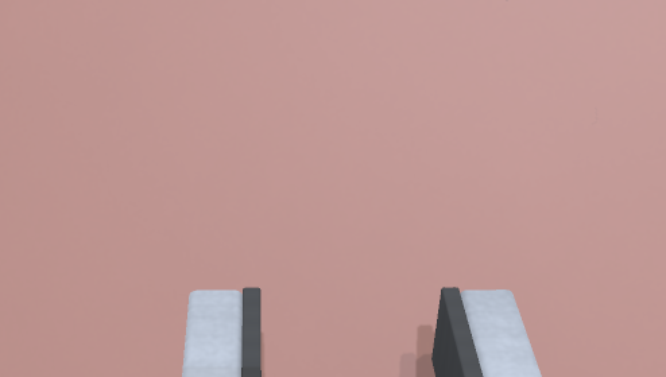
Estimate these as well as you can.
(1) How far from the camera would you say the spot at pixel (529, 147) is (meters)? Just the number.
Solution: 0.120
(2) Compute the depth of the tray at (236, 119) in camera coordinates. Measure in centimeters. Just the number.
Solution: 12.4
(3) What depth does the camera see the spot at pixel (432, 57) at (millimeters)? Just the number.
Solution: 122
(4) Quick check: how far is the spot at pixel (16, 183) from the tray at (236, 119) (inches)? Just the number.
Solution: 1.3
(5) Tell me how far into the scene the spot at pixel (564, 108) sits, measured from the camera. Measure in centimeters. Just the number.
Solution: 12.0
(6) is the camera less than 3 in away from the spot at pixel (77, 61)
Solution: No
